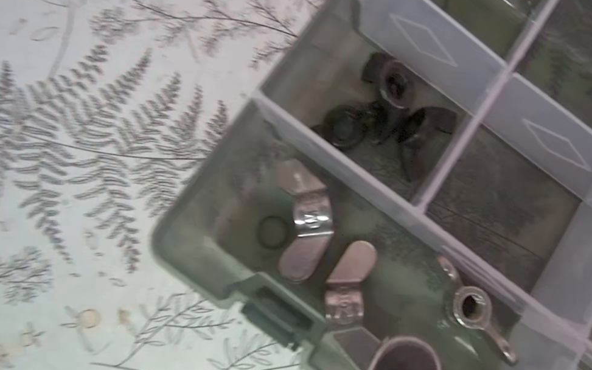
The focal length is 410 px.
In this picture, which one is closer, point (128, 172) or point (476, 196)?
point (476, 196)

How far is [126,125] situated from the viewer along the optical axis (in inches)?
8.82

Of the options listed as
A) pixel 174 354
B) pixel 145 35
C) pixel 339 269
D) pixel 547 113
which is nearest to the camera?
pixel 547 113

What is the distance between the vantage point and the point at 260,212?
0.207m

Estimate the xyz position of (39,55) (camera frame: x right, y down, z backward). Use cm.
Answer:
(-12.2, -6.0, -23.5)

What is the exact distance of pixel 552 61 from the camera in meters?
0.197

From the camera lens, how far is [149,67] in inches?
8.92

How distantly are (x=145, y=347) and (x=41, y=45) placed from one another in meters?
0.148

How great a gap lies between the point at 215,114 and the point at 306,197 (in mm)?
61

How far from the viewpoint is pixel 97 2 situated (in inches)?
9.25

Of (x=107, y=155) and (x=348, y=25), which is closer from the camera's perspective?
(x=348, y=25)

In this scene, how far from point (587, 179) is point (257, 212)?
0.510 ft

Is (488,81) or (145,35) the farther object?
(145,35)

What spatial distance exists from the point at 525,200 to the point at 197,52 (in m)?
0.181

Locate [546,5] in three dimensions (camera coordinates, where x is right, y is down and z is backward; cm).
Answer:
(9.8, -6.6, -14.6)

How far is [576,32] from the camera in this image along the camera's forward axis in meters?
0.186

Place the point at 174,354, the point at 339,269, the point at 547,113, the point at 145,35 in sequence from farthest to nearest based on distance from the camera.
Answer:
the point at 145,35, the point at 174,354, the point at 339,269, the point at 547,113

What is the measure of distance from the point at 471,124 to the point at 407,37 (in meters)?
0.058

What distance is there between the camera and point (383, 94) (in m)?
0.176

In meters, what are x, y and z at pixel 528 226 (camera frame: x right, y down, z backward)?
(0.118, 0.020, -0.188)

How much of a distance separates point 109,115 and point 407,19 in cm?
15.1

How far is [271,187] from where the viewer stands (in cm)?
20.8

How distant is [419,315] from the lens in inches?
7.49
